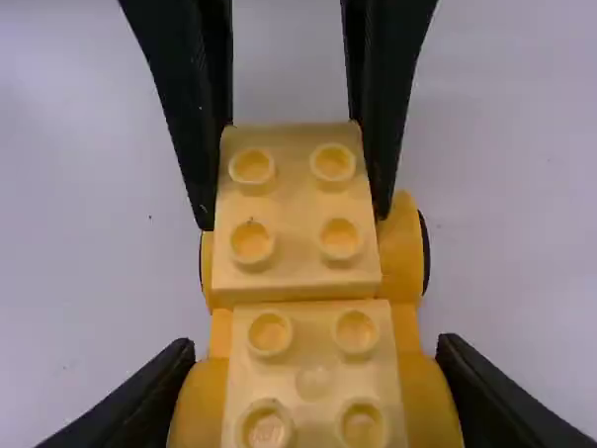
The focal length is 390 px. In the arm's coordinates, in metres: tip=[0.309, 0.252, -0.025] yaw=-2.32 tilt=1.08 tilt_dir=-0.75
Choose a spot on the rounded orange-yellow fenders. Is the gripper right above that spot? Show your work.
Rounded orange-yellow fenders: pixel (200, 405)
Where the gripper would land: (320, 359)
Error right in the picture ≈ -0.022 m
Error up in the picture ≈ -0.013 m
Picture right, in the arm's axes = (cos(yaw), sin(yaw)) = (cos(-2.32), sin(-2.32)) = (-0.681, -0.732)
Picture up, in the arm's axes = (-sin(yaw), cos(yaw)) = (0.732, -0.681)
Move = error right × picture right + error up × picture up = -0.022 × (-0.681, -0.732) + (-0.013) × (0.732, -0.681) = (0.005, 0.025) m
New position = tip + move = (0.309, 0.252) + (0.005, 0.025) = (0.314, 0.277) m
Distance to move = √(0.005² + 0.025²) = 0.025 m
Lined up (within 0.02 m)? 0.025 ≥ 0.02, so no
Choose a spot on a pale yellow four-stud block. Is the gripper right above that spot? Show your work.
Pale yellow four-stud block: pixel (298, 210)
Where the gripper would land: (320, 359)
Error right in the picture ≈ -0.003 m
Error up in the picture ≈ 0.021 m
Picture right, in the arm's axes = (cos(yaw), sin(yaw)) = (cos(-2.32), sin(-2.32)) = (-0.681, -0.732)
Picture up, in the arm's axes = (-sin(yaw), cos(yaw)) = (0.732, -0.681)
Move = error right × picture right + error up × picture up = -0.003 × (-0.681, -0.732) + 0.021 × (0.732, -0.681) = (0.017, -0.012) m
New position = tip + move = (0.309, 0.252) + (0.017, -0.012) = (0.326, 0.240) m
Distance to move = √(0.017² + (-0.012)²) = 0.021 m
Lined up (within 0.02 m)? 0.021 ≥ 0.02, so no
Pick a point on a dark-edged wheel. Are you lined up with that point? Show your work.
Dark-edged wheel: pixel (425, 253)
Where the gripper would land: (320, 359)
Error right in the picture ≈ 0.029 m
Error up in the picture ≈ 0.025 m
Picture right, in the arm's axes = (cos(yaw), sin(yaw)) = (cos(-2.32), sin(-2.32)) = (-0.681, -0.732)
Picture up, in the arm's axes = (-sin(yaw), cos(yaw)) = (0.732, -0.681)
Move = error right × picture right + error up × picture up = 0.029 × (-0.681, -0.732) + 0.025 × (0.732, -0.681) = (-0.001, -0.038) m
New position = tip + move = (0.309, 0.252) + (-0.001, -0.038) = (0.308, 0.214) m
Distance to move = √((-0.001)² + (-0.038)²) = 0.038 m
Lined up (within 0.02 m)? 0.038 ≥ 0.02, so no
